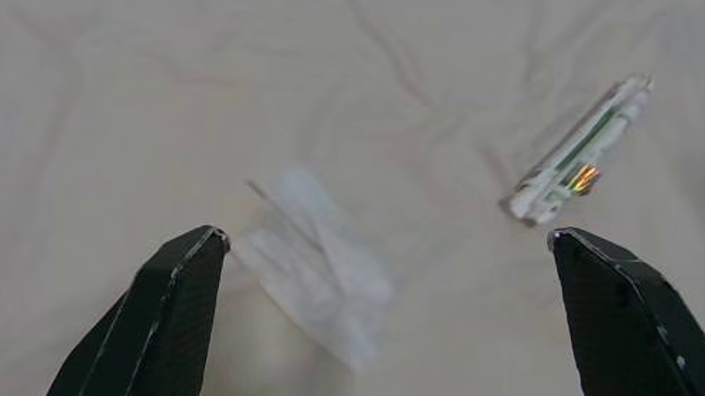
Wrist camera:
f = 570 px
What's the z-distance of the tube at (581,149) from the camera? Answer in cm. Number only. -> 38.0
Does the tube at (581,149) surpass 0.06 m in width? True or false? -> False
